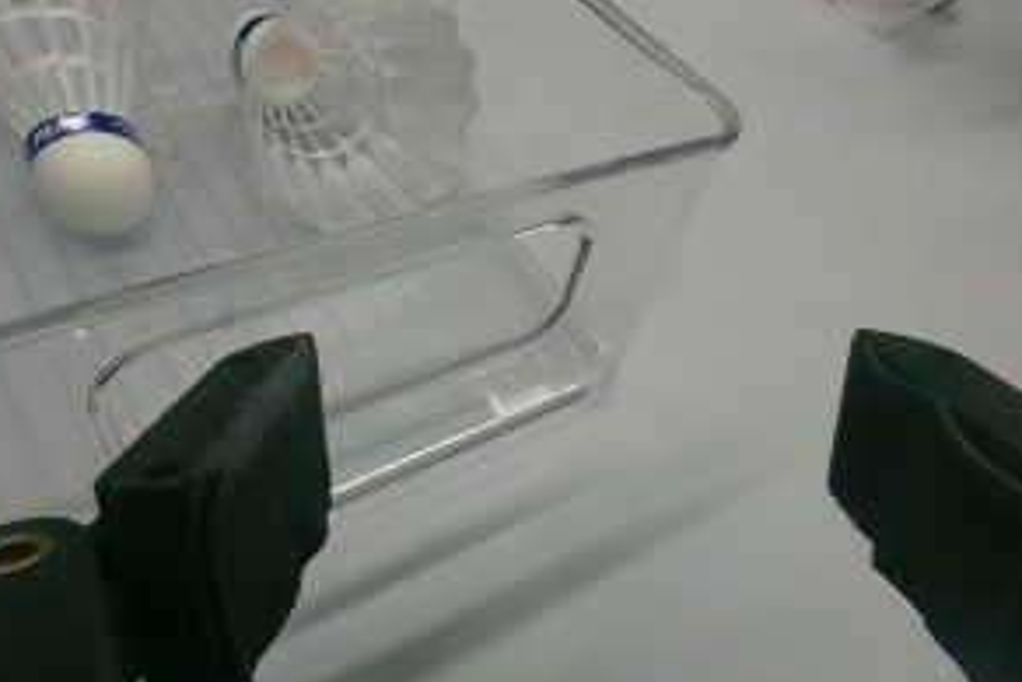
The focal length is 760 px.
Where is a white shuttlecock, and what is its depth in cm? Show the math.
Pixel: (351, 61)
Edge pixels: (245, 127), (471, 80)
Span in pixels = sqrt((471 - 245)^2 + (127 - 80)^2) = 231 px
True span: about 6.7 cm
Depth = focal length * true span / span in pixels = 760 * 6.7 / 231 = 22.0 cm
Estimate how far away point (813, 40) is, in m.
0.363
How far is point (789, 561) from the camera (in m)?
0.181
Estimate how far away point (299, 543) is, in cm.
9.3
